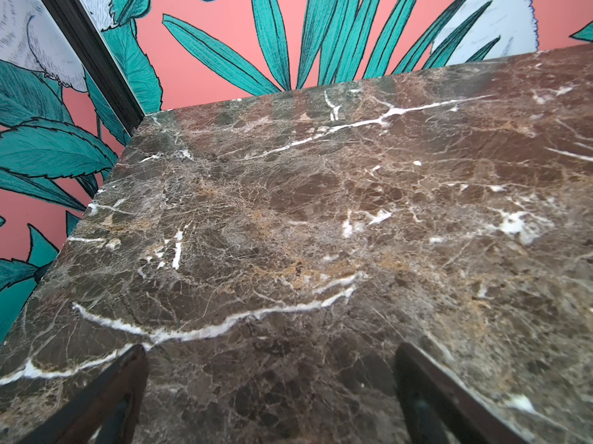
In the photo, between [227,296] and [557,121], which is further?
[557,121]

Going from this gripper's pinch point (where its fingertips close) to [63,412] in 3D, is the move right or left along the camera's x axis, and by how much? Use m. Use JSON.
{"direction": "left", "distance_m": 0.047}

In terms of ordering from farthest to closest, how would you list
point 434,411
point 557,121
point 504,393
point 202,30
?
point 202,30 → point 557,121 → point 504,393 → point 434,411

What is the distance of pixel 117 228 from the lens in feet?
0.770

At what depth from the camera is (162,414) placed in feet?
0.473

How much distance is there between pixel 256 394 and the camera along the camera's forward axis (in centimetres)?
14.8

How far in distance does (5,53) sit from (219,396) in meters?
0.381

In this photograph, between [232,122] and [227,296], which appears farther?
[232,122]

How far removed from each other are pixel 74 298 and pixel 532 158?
405mm

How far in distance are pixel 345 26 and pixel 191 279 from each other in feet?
1.168

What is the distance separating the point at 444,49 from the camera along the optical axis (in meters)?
0.369

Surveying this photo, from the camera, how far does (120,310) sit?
184mm

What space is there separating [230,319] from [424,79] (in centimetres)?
34.7

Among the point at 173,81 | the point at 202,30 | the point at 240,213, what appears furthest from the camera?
the point at 173,81

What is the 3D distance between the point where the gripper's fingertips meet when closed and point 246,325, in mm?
82

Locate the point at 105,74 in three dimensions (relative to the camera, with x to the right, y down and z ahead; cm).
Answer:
(-28.0, -20.2, 33.1)

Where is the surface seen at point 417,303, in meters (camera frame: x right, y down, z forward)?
(0.076, 0.049, 0.172)

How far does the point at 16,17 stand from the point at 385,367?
0.473 m

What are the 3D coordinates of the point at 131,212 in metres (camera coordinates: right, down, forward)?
(-0.175, -0.009, 0.246)

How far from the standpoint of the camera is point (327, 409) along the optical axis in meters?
0.142

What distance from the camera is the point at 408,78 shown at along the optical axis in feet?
1.102

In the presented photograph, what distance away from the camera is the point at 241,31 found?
331 millimetres

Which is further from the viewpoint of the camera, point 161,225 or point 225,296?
point 161,225

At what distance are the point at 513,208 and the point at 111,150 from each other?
19.60 inches

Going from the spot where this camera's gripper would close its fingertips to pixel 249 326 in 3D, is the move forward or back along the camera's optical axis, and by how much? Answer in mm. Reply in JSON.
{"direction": "forward", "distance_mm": 75}

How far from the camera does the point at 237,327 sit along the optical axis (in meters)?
0.171

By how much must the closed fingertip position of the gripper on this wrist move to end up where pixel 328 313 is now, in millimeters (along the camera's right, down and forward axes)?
(32, 9, 77)
